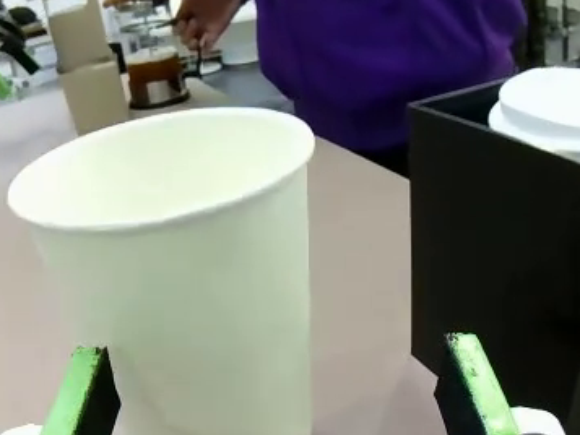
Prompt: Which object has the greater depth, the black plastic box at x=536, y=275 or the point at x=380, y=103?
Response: The point at x=380, y=103.

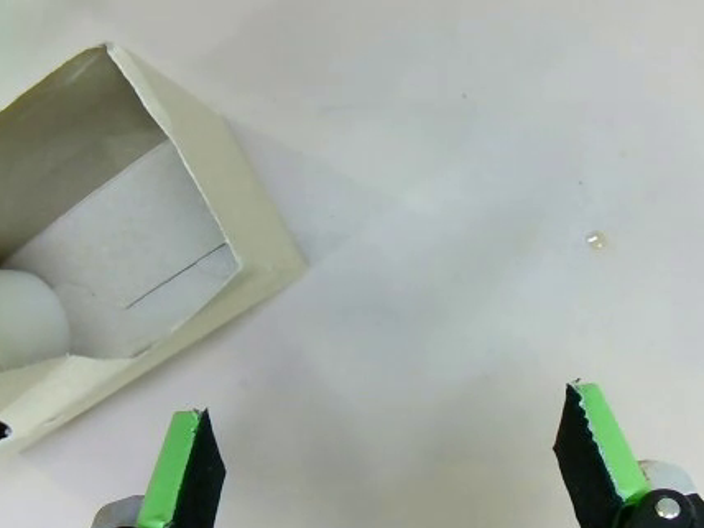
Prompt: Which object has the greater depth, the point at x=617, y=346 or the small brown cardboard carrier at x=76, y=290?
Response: The small brown cardboard carrier at x=76, y=290.

